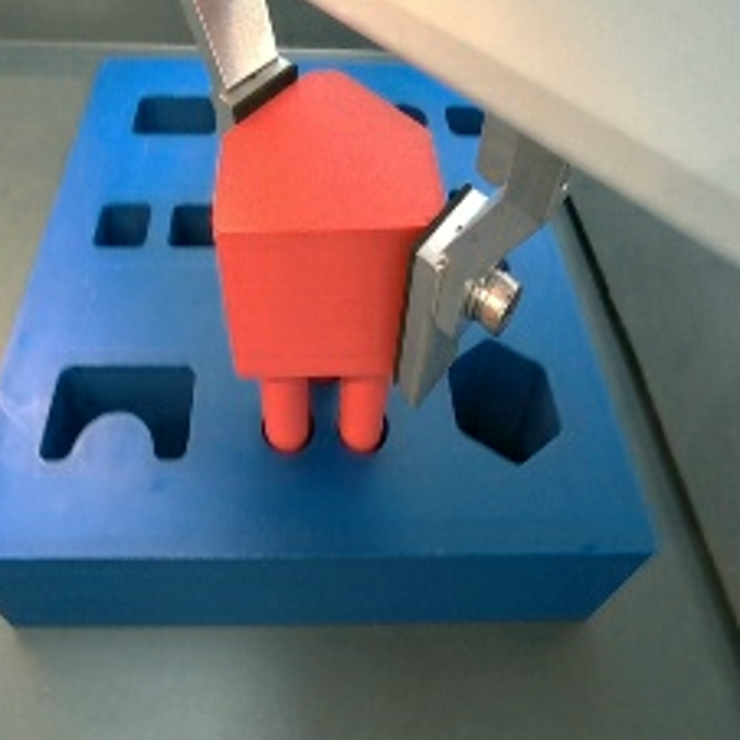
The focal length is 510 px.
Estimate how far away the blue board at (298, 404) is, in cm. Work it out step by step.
Actual size ≈ 23.6 cm
Opposite edges: (22, 316), (645, 516)
Size in the image = sqrt((645 - 22)^2 + (516 - 316)^2) = 654 px
Distance from the camera = focal length * actual size / size in the image = 510 * 23.6 / 654 = 18.4 cm
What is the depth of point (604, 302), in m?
0.29
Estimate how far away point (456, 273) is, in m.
0.10
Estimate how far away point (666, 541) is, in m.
0.22
